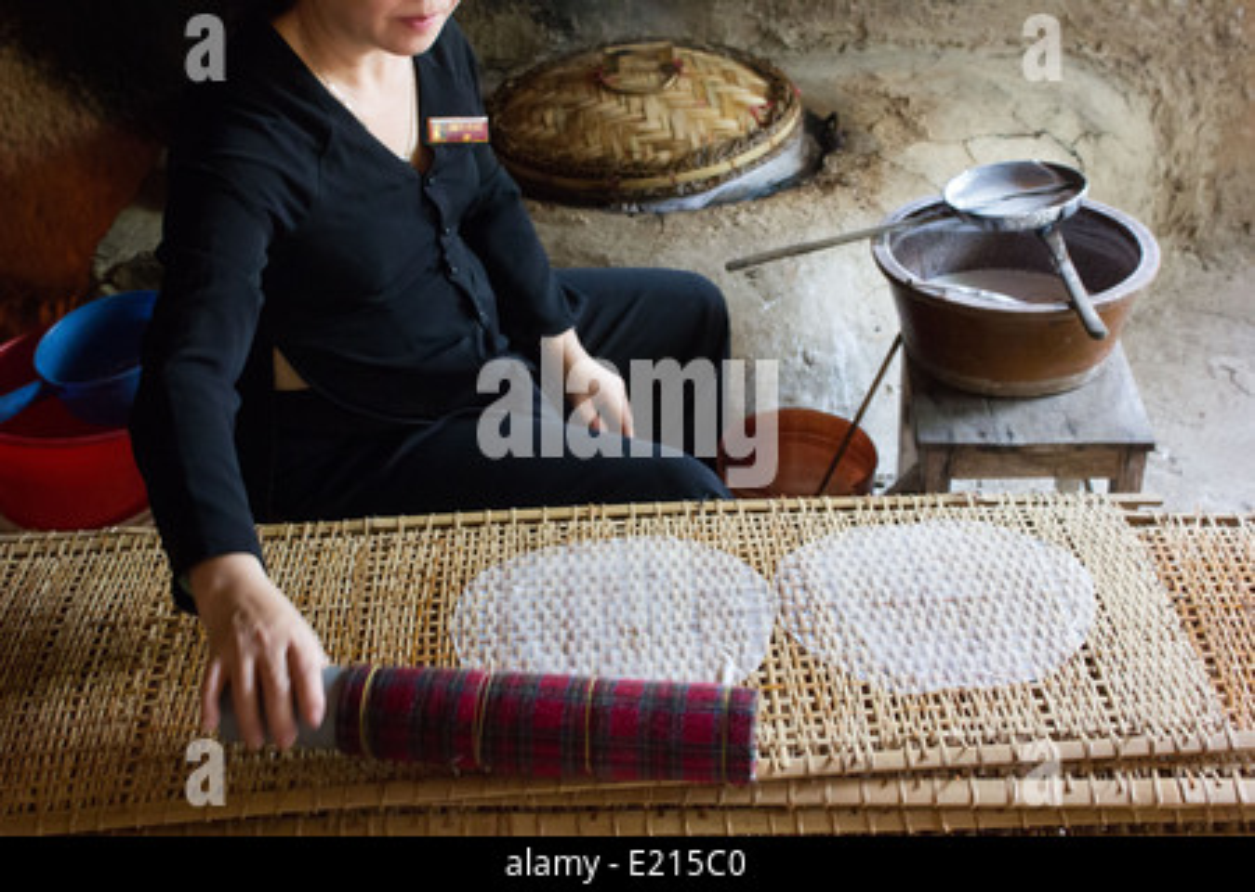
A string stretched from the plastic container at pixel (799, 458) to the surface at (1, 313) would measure 1.26 m.
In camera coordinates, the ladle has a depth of 1.83 m.
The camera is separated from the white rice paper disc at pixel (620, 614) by 1.46 m.
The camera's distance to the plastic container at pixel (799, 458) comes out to 2.29 m.
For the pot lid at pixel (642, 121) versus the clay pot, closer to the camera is the clay pot.
